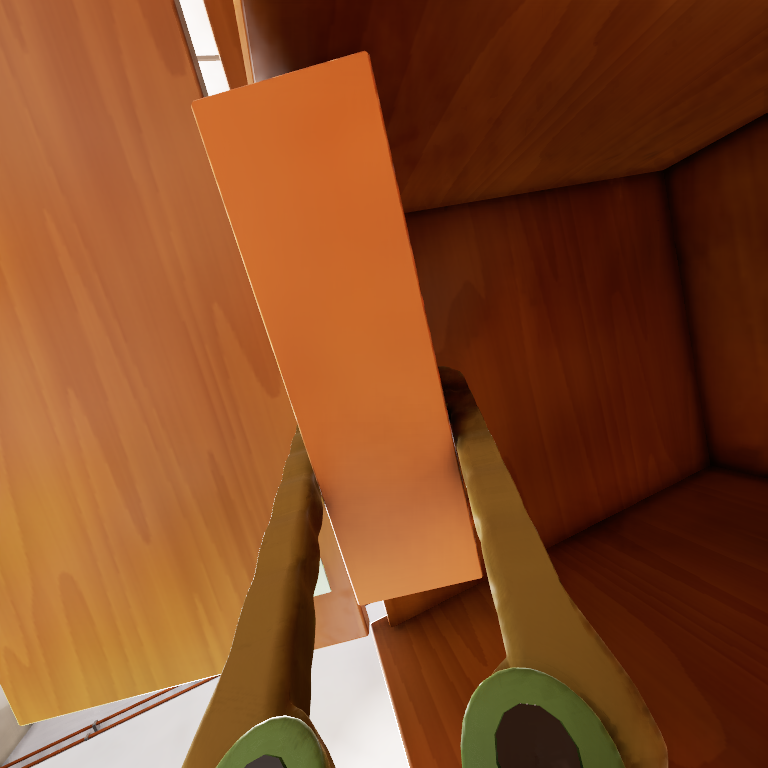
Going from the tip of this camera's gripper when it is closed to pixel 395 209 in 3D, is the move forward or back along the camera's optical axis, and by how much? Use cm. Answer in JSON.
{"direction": "back", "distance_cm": 8.4}

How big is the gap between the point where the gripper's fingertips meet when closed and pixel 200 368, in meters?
0.169

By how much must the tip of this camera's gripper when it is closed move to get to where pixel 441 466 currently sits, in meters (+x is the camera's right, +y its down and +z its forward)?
(0.020, 0.016, -0.066)

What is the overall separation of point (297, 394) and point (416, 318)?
0.146 ft

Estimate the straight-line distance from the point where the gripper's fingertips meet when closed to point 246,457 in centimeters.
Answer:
15.2

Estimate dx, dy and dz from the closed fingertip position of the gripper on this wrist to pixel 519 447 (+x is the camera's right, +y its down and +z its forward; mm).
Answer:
(137, 52, 143)

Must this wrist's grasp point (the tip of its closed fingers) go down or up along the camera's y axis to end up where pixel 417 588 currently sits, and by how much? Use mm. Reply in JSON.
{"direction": "down", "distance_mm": 65}

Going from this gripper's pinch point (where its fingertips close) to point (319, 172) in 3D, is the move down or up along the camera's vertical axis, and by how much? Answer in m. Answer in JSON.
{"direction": "up", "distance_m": 0.070}

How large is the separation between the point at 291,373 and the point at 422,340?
0.139ft

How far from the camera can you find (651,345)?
35.8cm

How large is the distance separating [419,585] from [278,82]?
0.164m

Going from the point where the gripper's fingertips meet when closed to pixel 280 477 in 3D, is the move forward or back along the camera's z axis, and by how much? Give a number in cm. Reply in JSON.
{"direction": "forward", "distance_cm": 9.0}

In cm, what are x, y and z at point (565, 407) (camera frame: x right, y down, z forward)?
(19.1, 2.5, 32.9)

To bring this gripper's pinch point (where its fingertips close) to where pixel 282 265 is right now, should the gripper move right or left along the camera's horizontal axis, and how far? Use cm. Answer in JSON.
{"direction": "left", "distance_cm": 2.9}

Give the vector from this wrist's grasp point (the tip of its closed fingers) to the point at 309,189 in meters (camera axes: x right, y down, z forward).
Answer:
(-0.020, -0.066, -0.086)

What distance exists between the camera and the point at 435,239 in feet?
0.932

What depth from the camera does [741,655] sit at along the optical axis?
0.200 meters

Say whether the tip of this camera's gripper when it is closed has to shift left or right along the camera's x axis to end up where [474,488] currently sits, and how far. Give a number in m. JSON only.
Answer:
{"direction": "right", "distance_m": 0.024}

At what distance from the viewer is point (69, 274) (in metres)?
0.243

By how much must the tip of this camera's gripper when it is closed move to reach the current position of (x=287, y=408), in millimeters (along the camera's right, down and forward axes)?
(-79, 8, 83)
